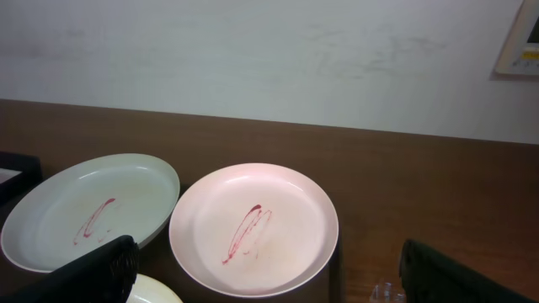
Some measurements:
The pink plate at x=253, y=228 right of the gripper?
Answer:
no
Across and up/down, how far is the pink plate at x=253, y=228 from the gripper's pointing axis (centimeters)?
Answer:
Shift 1.8 cm left and 14.8 cm down.
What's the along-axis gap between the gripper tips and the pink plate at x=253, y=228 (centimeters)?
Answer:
I'd say 18.4 cm.
